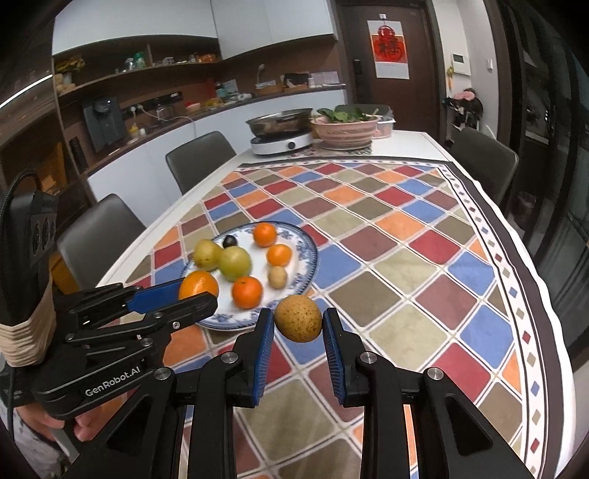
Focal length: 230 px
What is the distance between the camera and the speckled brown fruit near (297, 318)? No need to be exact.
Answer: Relative to the camera, the speckled brown fruit near (297, 318) sits at a depth of 4 in.
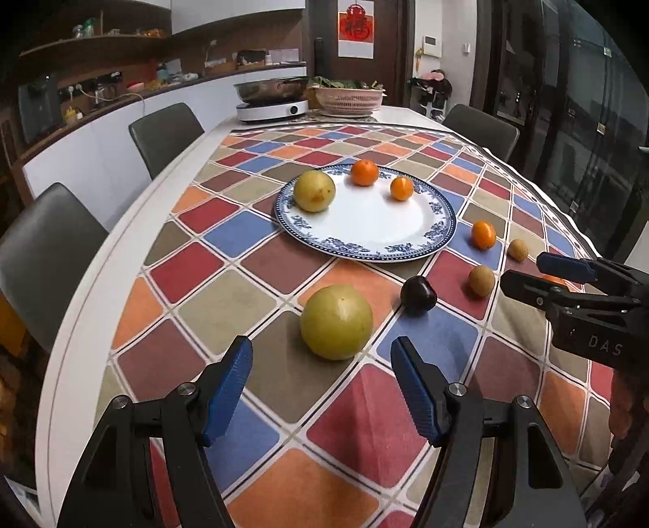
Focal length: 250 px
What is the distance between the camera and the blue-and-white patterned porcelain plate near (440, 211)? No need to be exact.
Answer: Relative to the camera, the blue-and-white patterned porcelain plate near (440, 211) sits at a depth of 11 in.
